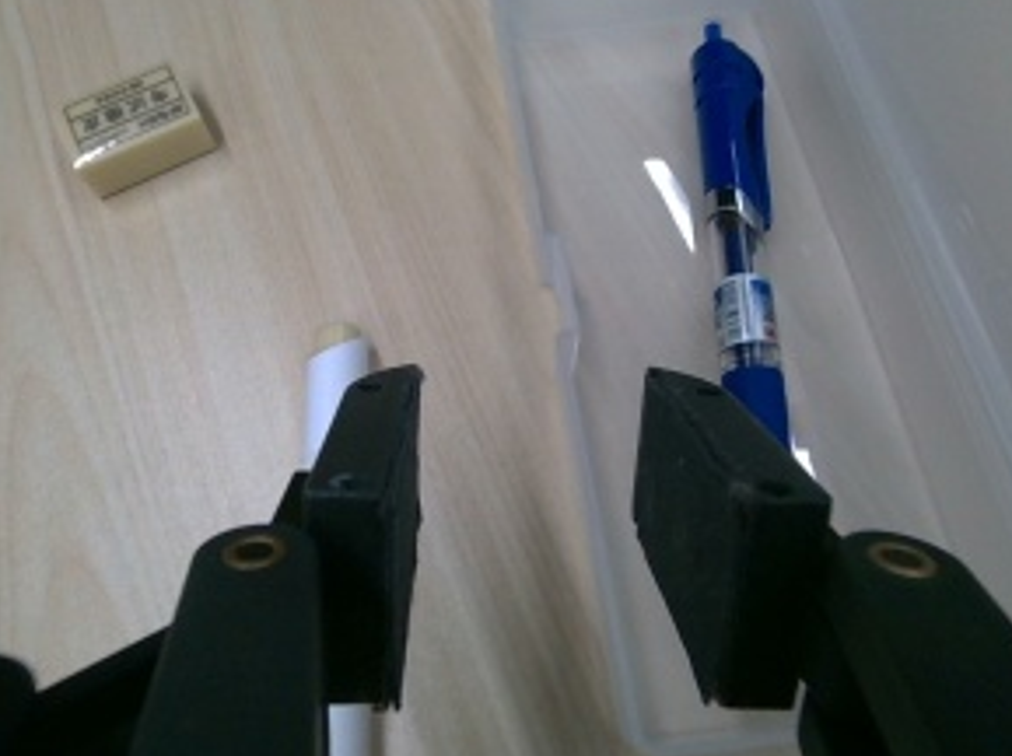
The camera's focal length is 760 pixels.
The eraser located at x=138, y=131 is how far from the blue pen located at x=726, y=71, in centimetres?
About 13.9 centimetres.
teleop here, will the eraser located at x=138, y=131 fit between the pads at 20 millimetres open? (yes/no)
No.
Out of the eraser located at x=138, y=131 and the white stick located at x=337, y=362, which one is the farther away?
The eraser.
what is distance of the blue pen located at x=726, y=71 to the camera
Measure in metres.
About 0.177 metres.
